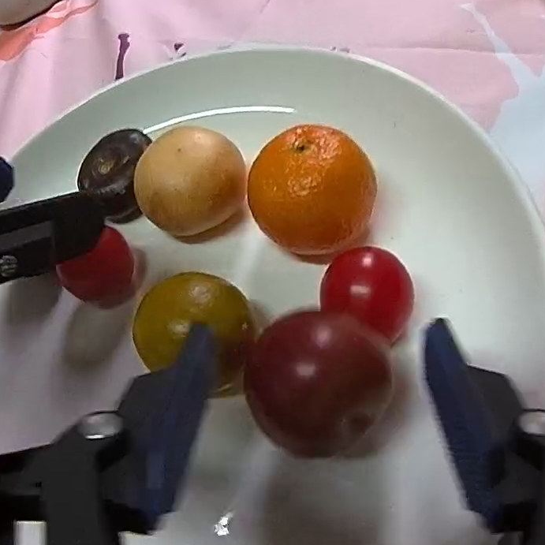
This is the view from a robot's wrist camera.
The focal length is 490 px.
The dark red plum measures 1.6 in across.
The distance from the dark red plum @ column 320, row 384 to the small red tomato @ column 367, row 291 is 1.4 in.
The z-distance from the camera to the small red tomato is 5.6 in.
